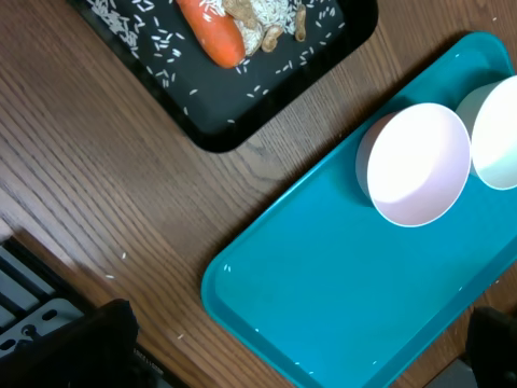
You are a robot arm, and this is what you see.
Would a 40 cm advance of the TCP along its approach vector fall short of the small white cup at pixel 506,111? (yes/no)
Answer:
no
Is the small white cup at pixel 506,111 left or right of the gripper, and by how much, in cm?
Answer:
Measured sideways from the fingers, the position of the small white cup at pixel 506,111 is 22.8 cm right.
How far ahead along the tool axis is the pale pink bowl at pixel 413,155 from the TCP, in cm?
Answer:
The forward distance from the fingertips along the approach axis to the pale pink bowl at pixel 413,155 is 27.9 cm.
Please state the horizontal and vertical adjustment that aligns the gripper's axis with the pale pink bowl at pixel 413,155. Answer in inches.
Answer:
To line the gripper up with the pale pink bowl at pixel 413,155 in its own frame, it should move 4.6 in right and 2.1 in down.
